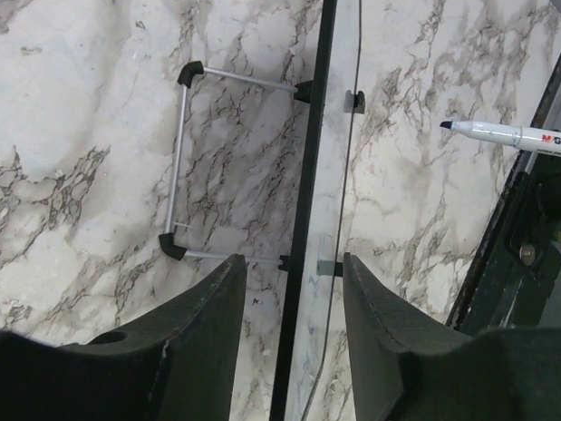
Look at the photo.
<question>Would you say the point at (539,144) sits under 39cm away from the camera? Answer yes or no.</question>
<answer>Yes.</answer>
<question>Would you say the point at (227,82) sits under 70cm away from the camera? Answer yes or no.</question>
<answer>Yes.</answer>
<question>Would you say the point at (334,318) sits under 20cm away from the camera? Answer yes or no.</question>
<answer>No.</answer>
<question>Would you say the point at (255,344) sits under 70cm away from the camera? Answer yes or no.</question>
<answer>Yes.</answer>
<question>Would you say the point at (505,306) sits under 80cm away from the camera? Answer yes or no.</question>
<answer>Yes.</answer>
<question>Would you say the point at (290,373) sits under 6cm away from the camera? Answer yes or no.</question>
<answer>No.</answer>
